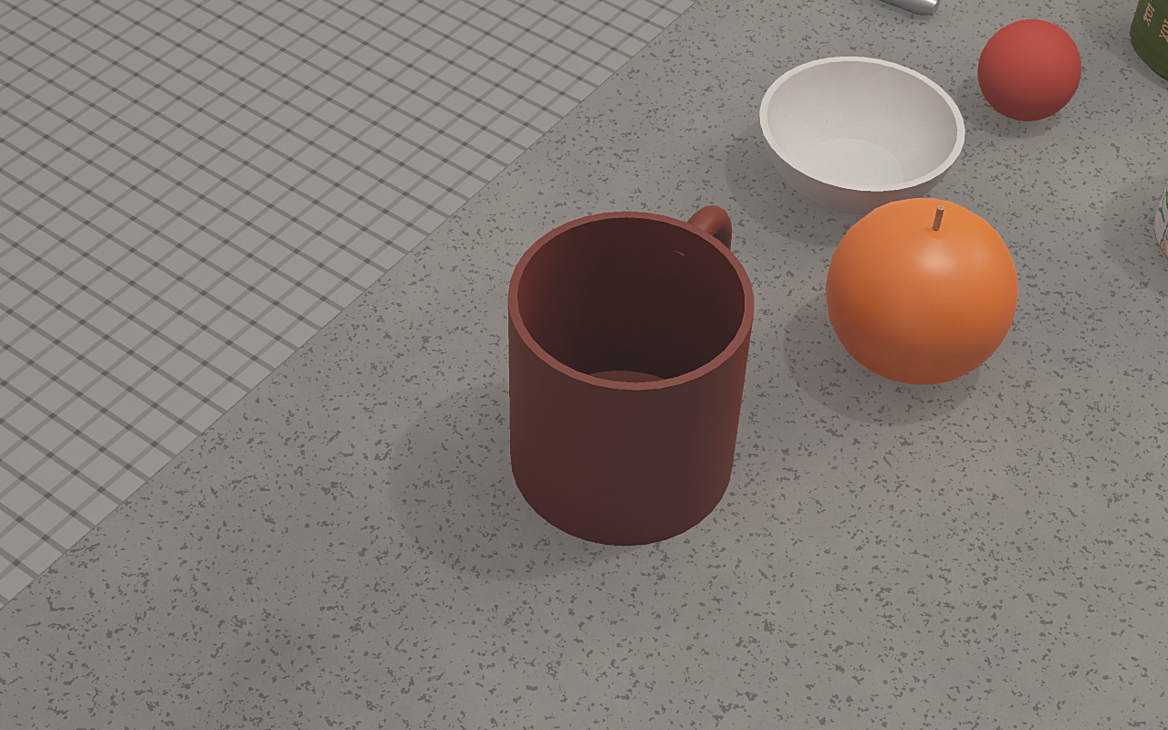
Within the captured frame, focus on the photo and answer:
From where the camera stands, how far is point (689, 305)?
607 mm

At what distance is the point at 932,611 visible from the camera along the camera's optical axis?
58.2cm

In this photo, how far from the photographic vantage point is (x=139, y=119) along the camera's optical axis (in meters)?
1.776

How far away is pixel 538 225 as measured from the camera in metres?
0.700

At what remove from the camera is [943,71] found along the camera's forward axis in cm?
77.1

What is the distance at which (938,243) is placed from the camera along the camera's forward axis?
608 mm

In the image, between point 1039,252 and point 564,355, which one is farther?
point 1039,252

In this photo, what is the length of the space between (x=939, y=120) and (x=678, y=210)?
0.373ft

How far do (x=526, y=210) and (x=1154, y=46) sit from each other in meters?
0.288

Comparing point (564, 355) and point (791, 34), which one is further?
point (791, 34)

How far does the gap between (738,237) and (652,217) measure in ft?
0.390

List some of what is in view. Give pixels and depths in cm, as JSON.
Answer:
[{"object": "bowl", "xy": [860, 132], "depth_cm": 73.3}]

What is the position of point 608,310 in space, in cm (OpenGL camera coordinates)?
(0.9, 1.9, -61.9)

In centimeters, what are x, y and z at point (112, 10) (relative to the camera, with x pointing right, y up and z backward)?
(-51.3, 38.6, -189.4)

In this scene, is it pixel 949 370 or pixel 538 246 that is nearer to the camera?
pixel 538 246

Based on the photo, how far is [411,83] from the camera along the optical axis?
182.3 cm

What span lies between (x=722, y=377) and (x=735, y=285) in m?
0.039

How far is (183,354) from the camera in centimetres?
156.6
